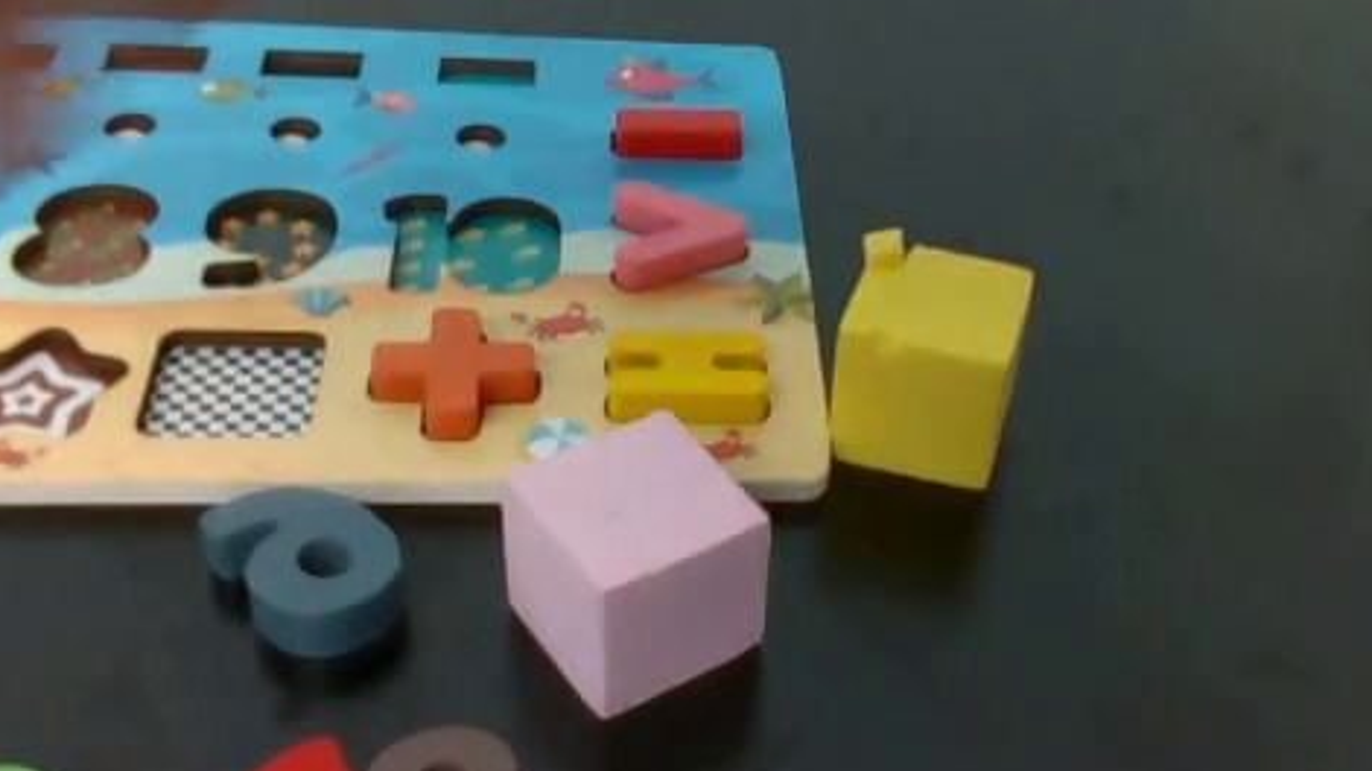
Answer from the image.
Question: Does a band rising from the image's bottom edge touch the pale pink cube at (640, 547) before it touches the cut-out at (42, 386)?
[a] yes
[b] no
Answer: [a] yes

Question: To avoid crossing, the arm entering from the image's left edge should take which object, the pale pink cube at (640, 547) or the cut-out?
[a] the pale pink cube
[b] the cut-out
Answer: [b] the cut-out

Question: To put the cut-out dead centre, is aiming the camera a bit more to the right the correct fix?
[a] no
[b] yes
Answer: [a] no

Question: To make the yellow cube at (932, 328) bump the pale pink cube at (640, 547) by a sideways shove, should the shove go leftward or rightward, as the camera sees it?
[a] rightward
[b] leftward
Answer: [b] leftward

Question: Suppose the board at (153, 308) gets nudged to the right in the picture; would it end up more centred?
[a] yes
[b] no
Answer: [a] yes

